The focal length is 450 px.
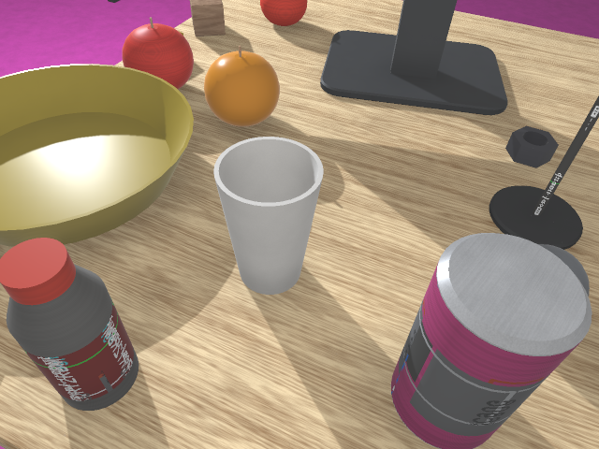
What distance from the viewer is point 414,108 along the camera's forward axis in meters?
0.525

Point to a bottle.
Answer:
(67,325)

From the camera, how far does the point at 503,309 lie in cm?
18.9

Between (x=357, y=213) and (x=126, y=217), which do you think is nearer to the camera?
(x=126, y=217)

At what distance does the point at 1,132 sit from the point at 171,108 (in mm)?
172

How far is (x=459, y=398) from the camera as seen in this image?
219 millimetres

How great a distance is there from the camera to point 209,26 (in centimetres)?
62.5

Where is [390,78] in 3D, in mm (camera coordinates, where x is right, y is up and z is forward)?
(111, 178, 551)

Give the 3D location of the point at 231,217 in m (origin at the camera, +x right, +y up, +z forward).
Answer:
(-0.042, 0.004, 0.280)

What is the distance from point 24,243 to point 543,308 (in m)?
0.236

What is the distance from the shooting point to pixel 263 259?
11.83 inches

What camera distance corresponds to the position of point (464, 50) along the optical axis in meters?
0.612

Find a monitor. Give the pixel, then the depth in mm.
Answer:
(416, 65), 546 mm

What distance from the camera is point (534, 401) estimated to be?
288mm

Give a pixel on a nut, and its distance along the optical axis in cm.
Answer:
[531, 152], 44.6 cm

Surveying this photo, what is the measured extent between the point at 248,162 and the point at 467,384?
0.189 metres

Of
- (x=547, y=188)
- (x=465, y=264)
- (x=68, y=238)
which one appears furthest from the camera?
(x=547, y=188)

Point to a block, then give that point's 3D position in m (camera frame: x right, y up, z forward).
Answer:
[208,17], at (-0.124, 0.281, 0.616)

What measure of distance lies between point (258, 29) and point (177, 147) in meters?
0.317

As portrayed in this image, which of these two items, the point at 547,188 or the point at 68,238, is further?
the point at 547,188

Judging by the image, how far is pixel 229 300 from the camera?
332mm
